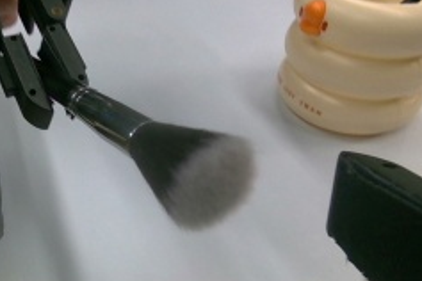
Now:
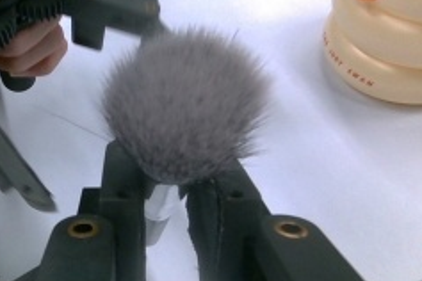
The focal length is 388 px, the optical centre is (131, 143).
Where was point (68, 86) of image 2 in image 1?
hidden
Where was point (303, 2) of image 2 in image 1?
[260, 55]
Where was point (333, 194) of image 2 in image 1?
[290, 206]
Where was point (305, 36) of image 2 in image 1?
[262, 80]
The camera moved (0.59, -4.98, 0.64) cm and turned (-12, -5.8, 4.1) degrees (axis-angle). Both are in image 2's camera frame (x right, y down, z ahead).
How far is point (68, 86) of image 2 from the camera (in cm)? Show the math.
Same point in image 1: hidden, so can't triangulate
Estimated depth ~ 32.7 cm
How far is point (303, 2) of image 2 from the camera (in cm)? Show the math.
Same point in image 1: (260, 55)
Lens distortion: small
Corrected for the turn = (260, 55) rotated by (12, 5.8, -4.1) degrees = (307, -54)
Shift in y = -54 - 2 = -56 px
Pixels from centre = -54 - 143 = -197 px
Depth = (focal length * move down - pixels from centre * move ahead) / shift = (388 * (-4.98) - (-197) * 0.64) / (-56) = (-1932.24 - (-126.08)) / (-56) = -1806.16 / (-56) = 32.3 cm
